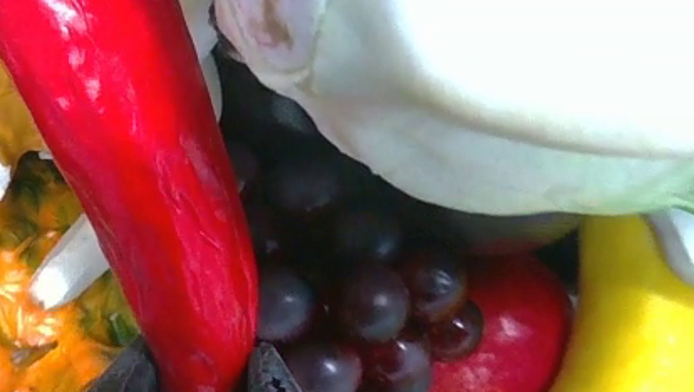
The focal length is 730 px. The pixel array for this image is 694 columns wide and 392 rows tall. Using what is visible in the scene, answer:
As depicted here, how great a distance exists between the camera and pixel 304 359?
0.586 feet

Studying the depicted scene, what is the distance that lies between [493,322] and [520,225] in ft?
0.151

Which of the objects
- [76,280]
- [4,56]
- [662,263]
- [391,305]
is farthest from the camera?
[662,263]

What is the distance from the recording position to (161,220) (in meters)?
0.106

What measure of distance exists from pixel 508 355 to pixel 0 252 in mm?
148

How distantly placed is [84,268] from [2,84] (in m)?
0.043

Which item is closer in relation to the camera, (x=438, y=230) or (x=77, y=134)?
(x=77, y=134)

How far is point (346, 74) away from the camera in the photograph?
0.082m

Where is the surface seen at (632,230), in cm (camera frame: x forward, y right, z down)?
(21.3, 7.8, 1.0)

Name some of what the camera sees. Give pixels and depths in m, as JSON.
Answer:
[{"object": "banana", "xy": [611, 366], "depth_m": 0.212}, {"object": "red chili pepper", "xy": [108, 116], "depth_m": 0.099}]

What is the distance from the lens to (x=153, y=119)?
10.2cm

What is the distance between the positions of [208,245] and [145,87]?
0.086 feet

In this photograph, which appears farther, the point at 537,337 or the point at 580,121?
the point at 537,337

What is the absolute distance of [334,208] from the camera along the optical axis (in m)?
0.195

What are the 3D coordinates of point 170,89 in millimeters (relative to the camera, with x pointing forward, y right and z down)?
(104, -26, -15)

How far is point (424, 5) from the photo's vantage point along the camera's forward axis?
0.074 metres

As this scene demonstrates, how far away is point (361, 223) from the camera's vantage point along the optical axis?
0.191 meters

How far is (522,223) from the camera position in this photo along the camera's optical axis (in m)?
0.189
